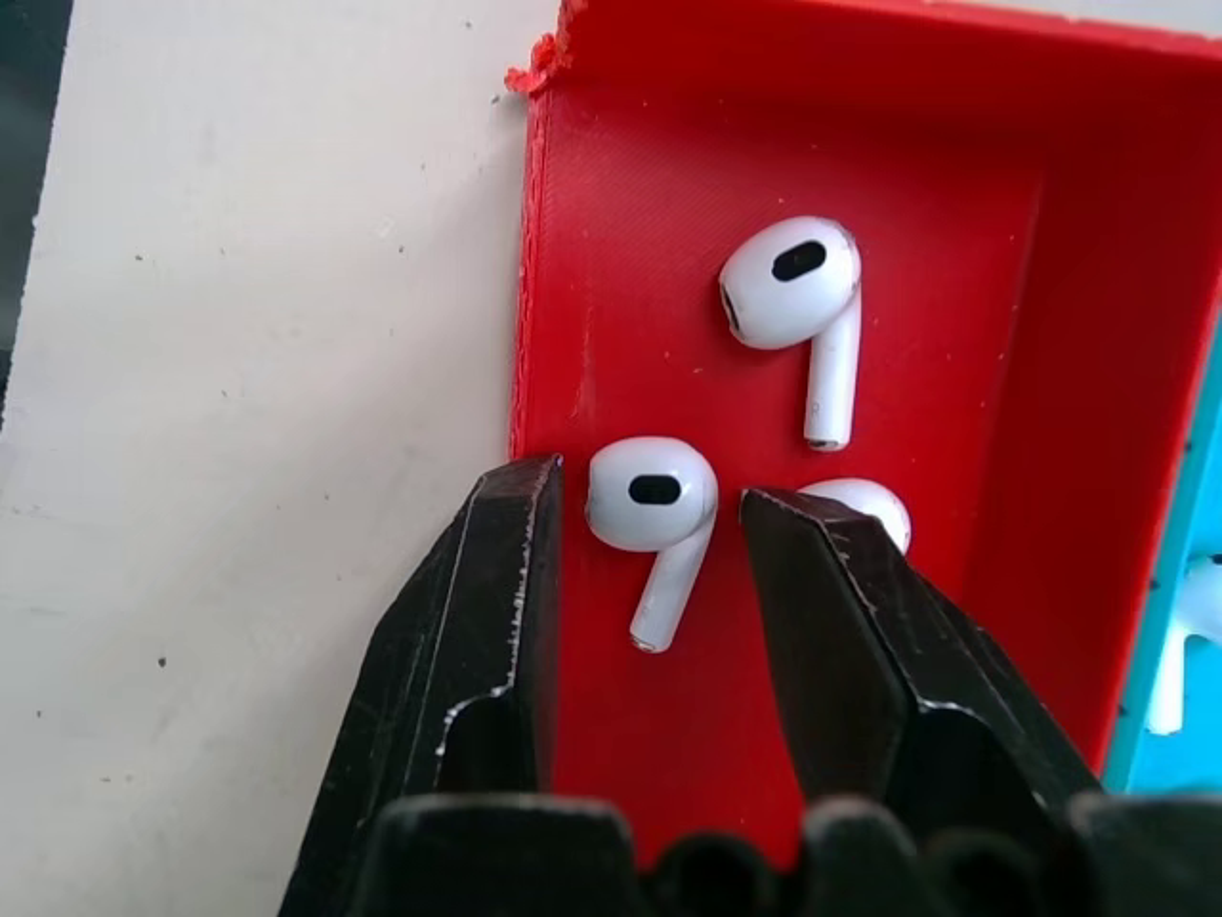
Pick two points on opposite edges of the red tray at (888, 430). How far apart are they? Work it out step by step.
Actual size: about 7.8 cm
Edge pixels: (512, 430), (1184, 430)
Size in the image = 1184 - 512 = 672 px
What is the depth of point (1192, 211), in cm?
8.0
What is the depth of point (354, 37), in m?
0.095
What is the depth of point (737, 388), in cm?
10.4
